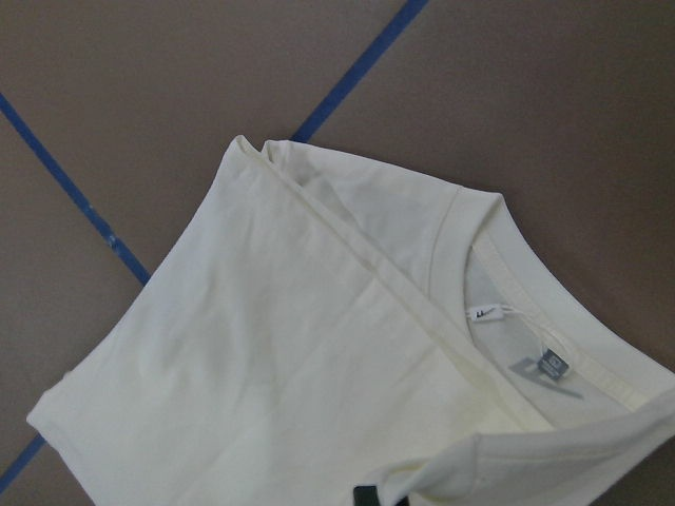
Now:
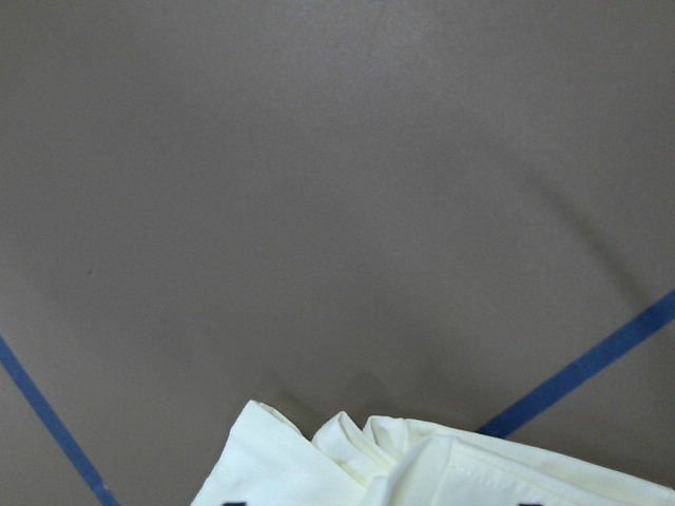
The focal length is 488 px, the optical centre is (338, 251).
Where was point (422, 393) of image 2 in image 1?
[282, 86]
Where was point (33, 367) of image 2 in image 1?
[39, 134]
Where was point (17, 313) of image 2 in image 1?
[27, 99]
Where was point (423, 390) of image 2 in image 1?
[283, 84]
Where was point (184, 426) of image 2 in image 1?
[135, 151]
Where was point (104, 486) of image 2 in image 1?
[89, 208]
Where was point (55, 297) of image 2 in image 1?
[50, 81]
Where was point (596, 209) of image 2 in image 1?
out of view
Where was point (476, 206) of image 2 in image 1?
out of view
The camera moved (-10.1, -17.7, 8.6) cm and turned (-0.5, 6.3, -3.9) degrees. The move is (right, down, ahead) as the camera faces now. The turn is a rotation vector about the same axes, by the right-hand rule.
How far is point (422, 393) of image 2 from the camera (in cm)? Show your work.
Same point in image 1: (282, 86)
Lens distortion: small
With the camera's turn undone = (282, 86) rotated by (0.5, -6.3, 3.9) degrees = (238, 73)
Parallax in y = 73 − 393 = -320 px
Pixels from centre = 73 − 251 = -178 px
Depth = (focal length × move down − pixels from centre × move ahead) / parallax = (488 × (-17.7) − (-178) × 8.6) / (-320) = (-8637.6 − (-1530.8)) / (-320) = -7106.8 / (-320) = 22.2 cm
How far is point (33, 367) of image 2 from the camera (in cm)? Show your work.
Same point in image 1: (39, 134)
Lens distortion: small
With the camera's turn undone = (39, 134) rotated by (0.5, -6.3, 3.9) degrees = (-31, 97)
Parallax in y = 97 − 367 = -270 px
Pixels from centre = 97 − 251 = -154 px
Depth = (focal length × move down − pixels from centre × move ahead) / parallax = (488 × (-17.7) − (-154) × 8.6) / (-270) = (-8637.6 − (-1324.4)) / (-270) = -7313.2 / (-270) = 27.1 cm
